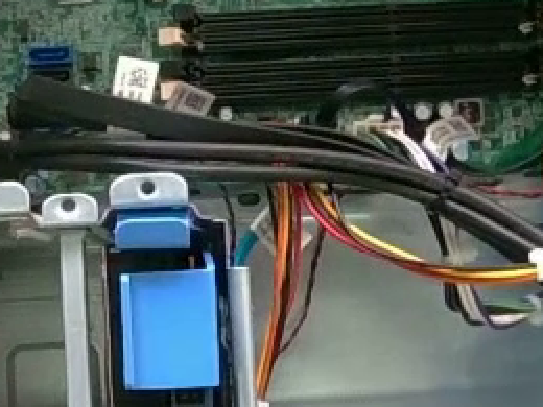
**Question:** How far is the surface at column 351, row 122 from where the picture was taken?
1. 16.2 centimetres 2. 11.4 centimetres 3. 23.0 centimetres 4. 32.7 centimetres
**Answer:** 4

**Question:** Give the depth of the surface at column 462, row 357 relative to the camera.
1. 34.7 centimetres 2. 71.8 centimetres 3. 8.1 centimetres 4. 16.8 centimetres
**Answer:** 1

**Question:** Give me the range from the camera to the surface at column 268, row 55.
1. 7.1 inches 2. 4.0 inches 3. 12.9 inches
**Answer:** 3

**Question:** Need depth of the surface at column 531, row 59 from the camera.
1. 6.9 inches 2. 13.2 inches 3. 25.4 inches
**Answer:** 2

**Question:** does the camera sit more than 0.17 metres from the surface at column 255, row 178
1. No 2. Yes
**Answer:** 2

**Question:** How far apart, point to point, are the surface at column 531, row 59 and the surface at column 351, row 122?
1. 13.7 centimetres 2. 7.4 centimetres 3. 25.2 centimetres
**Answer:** 2

